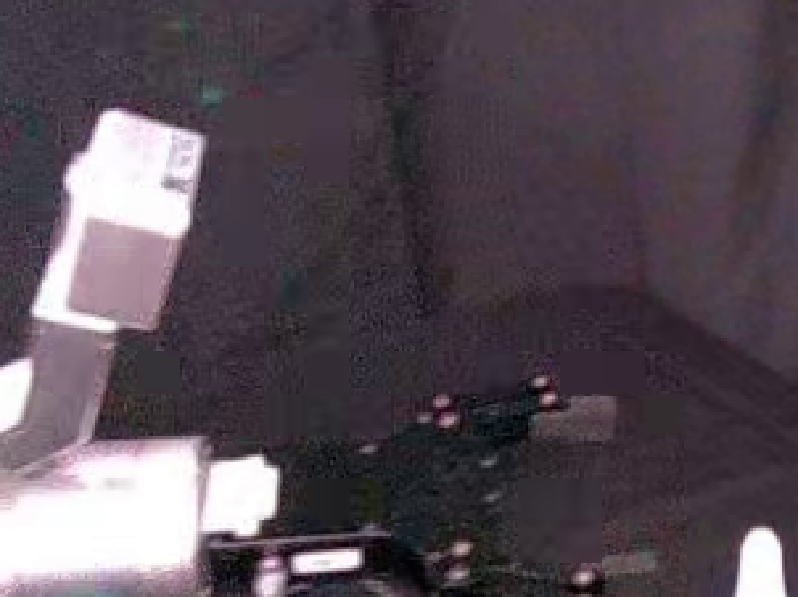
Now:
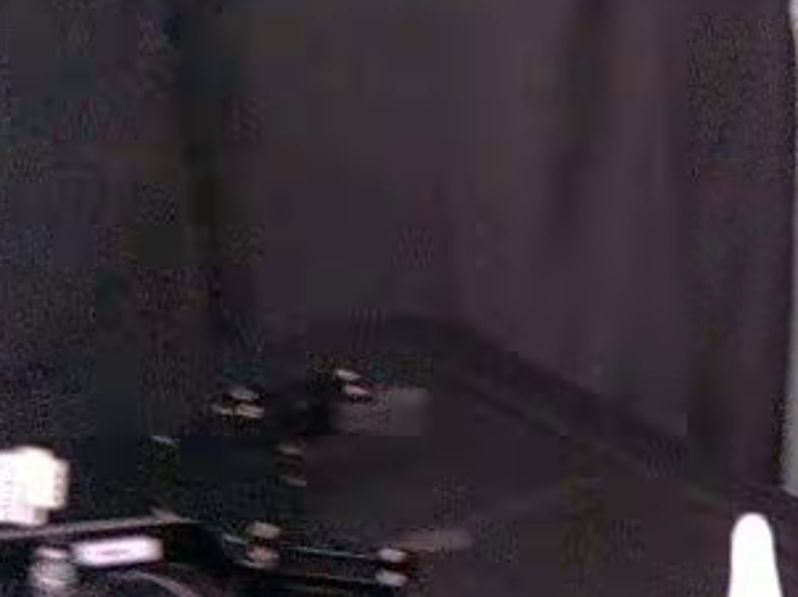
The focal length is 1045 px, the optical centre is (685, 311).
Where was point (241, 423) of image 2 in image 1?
[440, 431]
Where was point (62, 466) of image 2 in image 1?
[276, 474]
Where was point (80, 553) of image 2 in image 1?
[293, 563]
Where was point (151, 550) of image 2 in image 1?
[358, 560]
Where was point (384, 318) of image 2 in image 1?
[574, 289]
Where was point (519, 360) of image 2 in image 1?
[707, 339]
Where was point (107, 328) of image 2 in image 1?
[318, 301]
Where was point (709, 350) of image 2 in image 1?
out of view
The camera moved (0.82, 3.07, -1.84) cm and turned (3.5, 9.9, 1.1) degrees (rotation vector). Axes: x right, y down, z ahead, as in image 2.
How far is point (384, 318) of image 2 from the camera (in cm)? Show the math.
In image 1: (574, 289)
Lens distortion: small
Without the rotation = (574, 289) rotated by (-3.5, -9.9, -1.1) degrees = (386, 357)
Disparity in y = 357 − 318 = 39 px
Pixels from centre = 357 − 311 = 46 px
Depth = (focal length × move down − pixels from centre × move ahead) ÷ disparity = (1045 × 3.07 − 46 × (-1.84)) ÷ 39 = (3208.15 − (-84.64)) ÷ 39 = 3292.79 ÷ 39 = 84.4 cm
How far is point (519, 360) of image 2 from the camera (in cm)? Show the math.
In image 1: (707, 339)
Lens distortion: small
Without the rotation = (707, 339) rotated by (-3.5, -9.9, -1.1) degrees = (526, 405)
Disparity in y = 405 − 360 = 45 px
Pixels from centre = 405 − 311 = 94 px
Depth = (focal length × move down − pixels from centre × move ahead) ÷ disparity = (1045 × 3.07 − 94 × (-1.84)) ÷ 45 = (3208.15 − (-172.96)) ÷ 45 = 3381.11 ÷ 45 = 75.1 cm
